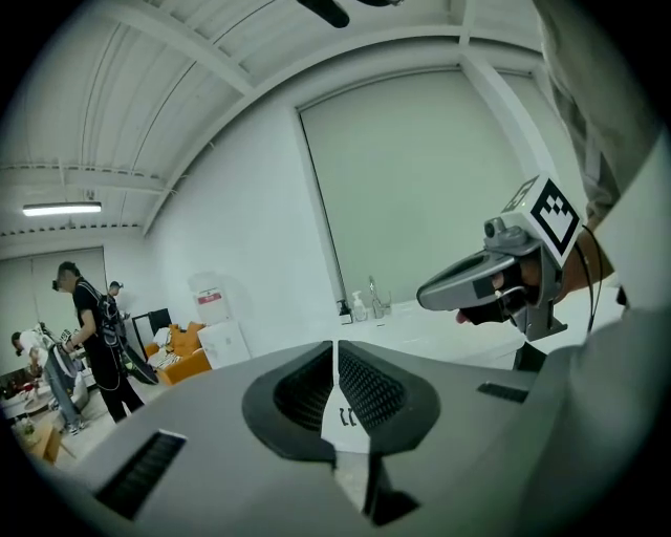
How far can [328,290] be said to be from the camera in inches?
39.00

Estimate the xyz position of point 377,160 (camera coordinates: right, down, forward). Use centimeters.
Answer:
(30.8, -74.8, 96.1)

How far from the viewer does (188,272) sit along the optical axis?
1.567 m

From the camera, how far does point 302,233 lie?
1.005 m

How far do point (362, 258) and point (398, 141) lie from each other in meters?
0.894

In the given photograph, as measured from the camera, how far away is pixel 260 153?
105.1cm

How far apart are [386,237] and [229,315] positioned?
4.928 ft

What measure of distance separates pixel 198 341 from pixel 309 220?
6.493ft

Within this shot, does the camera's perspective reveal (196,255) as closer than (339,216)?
No

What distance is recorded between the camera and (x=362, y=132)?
3.150ft

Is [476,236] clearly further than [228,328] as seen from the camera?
No

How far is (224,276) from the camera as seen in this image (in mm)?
1308

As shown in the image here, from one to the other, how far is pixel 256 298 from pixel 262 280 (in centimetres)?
17.8

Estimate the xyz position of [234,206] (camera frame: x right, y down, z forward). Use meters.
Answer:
(-0.856, -0.535, 1.183)

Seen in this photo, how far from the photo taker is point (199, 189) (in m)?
1.357

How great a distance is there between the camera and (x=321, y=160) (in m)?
1.076

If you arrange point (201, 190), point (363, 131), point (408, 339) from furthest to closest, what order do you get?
point (201, 190) > point (363, 131) > point (408, 339)

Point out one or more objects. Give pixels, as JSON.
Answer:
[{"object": "handles", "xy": [343, 416]}]
